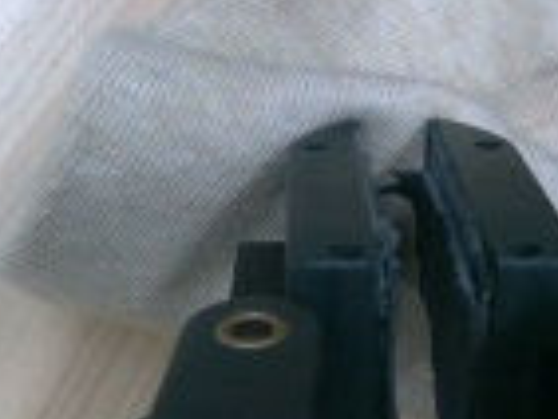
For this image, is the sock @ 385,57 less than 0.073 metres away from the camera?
no
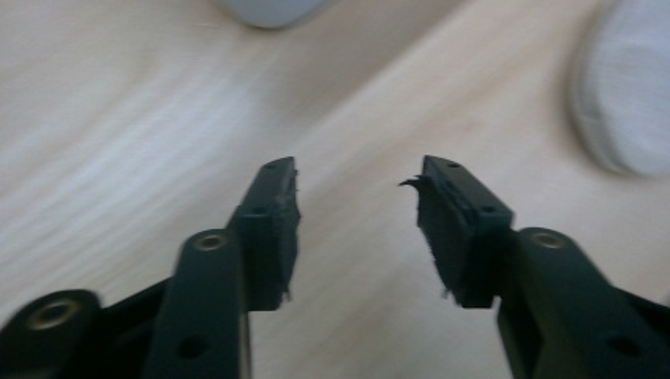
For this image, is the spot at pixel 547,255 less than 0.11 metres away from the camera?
yes
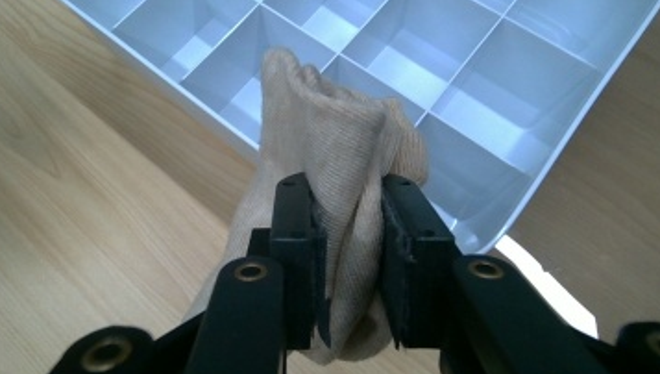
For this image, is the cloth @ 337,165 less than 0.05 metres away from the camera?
no
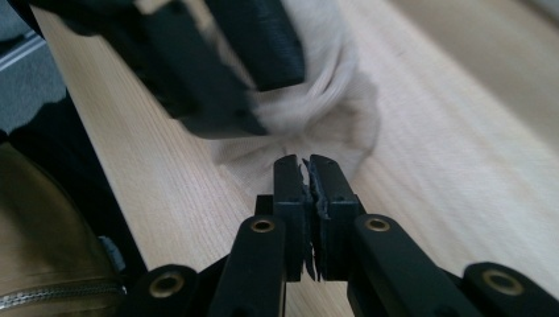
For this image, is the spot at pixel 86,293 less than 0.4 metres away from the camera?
yes
